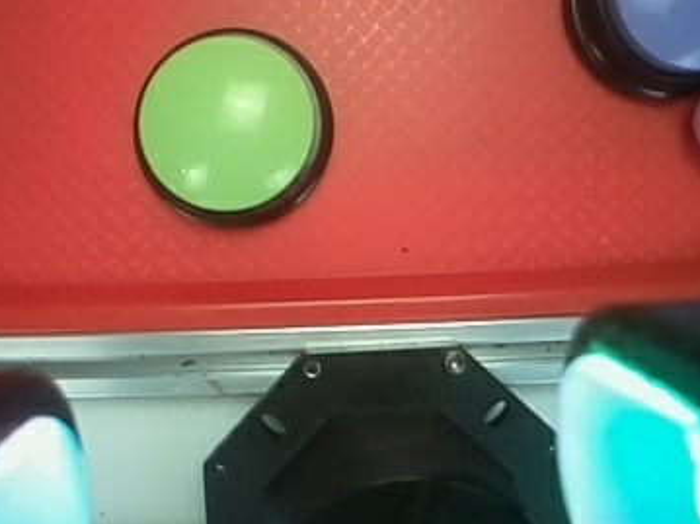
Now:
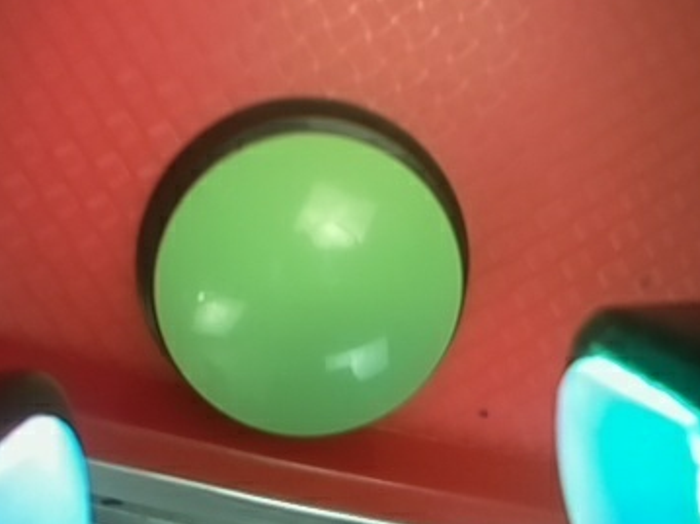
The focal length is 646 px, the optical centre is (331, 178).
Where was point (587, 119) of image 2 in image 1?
[409, 49]
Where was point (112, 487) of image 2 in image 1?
[184, 348]
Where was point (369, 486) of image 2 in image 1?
[337, 304]
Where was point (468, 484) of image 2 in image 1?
[400, 289]
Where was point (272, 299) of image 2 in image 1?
[235, 191]
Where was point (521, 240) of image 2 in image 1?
[390, 133]
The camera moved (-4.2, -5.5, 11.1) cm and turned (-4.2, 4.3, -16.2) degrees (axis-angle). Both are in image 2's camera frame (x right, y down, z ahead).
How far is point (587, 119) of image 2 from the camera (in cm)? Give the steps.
In image 1: (409, 49)
Lens distortion: small
With the camera's turn undone = (409, 49) rotated by (4.2, -4.3, 16.2) degrees = (401, 21)
Disparity in x = 401 - 587 = -186 px
Pixels from centre = 401 - 331 = 70 px
Depth = (focal length × move right - pixels from centre × move ahead) / disparity = (646 × (-4.2) - 70 × 11.1) / (-186) = (-2713.2 - 777) / (-186) = -3490.2 / (-186) = 18.8 cm
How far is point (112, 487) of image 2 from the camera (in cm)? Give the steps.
In image 1: (184, 348)
Lens distortion: too large to triangulate
Estimated depth ≈ 17.7 cm
